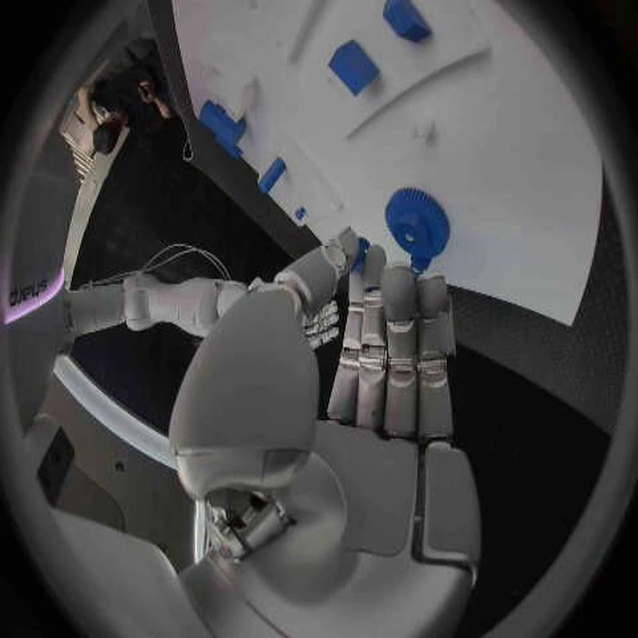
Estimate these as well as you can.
> what is distance of pixel (418, 174) to the camera
Answer in centimeters. Reply in plain English.
I'd estimate 10.7 cm.
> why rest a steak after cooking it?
Resting lets the juices settle so less runs out when you cut it.
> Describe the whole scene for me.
A grey robotic hand reaches toward a white work surface with several blue parts on it, including a round toothed one. Another robot arm and hand are visible on the left, next to a body panel with a purple light strip. A person in dark clothing appears to be in the background at the upper left, and the view is framed by a dark circular lens edge.
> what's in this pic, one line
A wrist camera view of a grey humanoid robot hand with its fingers at the edge of a white board holding blue parts.
